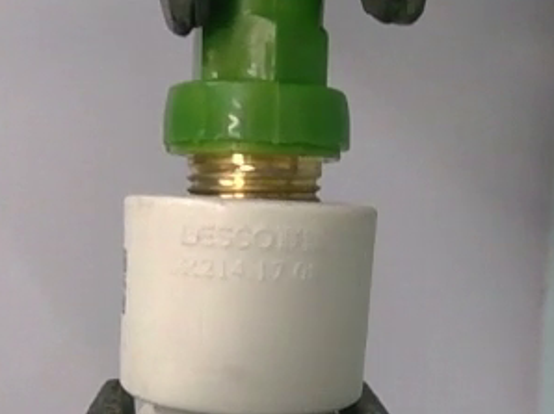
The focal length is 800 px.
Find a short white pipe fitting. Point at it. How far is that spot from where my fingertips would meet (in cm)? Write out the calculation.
Where the fingertips would meet: at (254, 385), depth ≈ 14.9 cm
Short white pipe fitting: at (250, 307), depth ≈ 11.3 cm
Forward = object depth - fingertip depth = 11.3 - 14.9 = -3.6 cm
Right of the fingertips ≈ 0.0 cm
Down from the fingertips ≈ -1.5 cm
Distance = √(forward² + right² + down²) = √((-3.6)² + 0.0² + (-1.5)²) = 3.9 cm
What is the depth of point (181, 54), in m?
0.624
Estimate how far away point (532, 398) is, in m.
0.786
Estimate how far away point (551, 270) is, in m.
0.733
